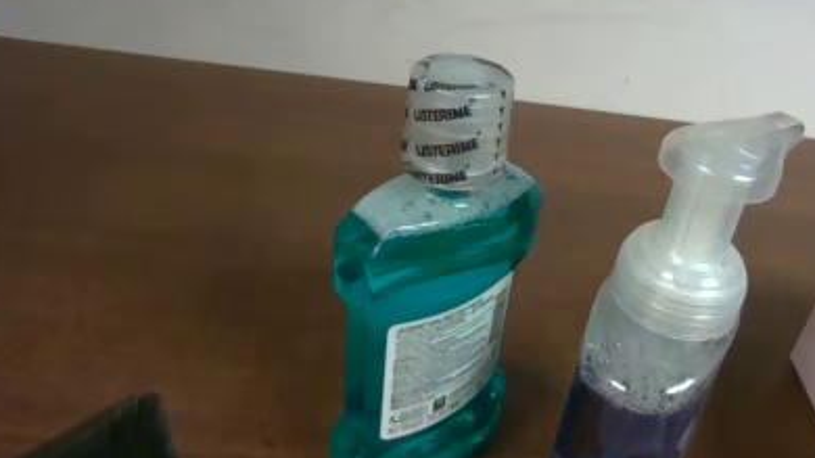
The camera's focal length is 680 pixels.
Prompt: Quick sanity check: is the teal mouthwash bottle closer than 5 cm to the end effector tips?
A: No
B: Yes
Response: A

